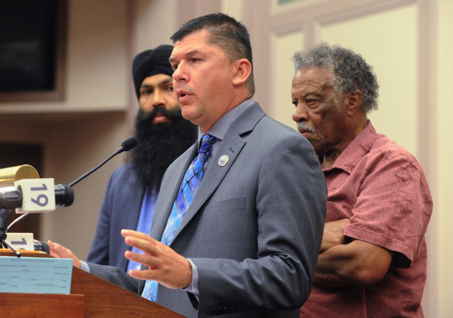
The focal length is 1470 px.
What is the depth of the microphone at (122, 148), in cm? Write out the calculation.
Edges: (7, 226), (137, 139)
True span across the view ≈ 32.0 cm
Span in pixels = √((137 - 7)² + (226 - 139)²) = 156 px
Depth = focal length × true span / span in pixels = 1470 × 32.0 / 156 = 301.5 cm
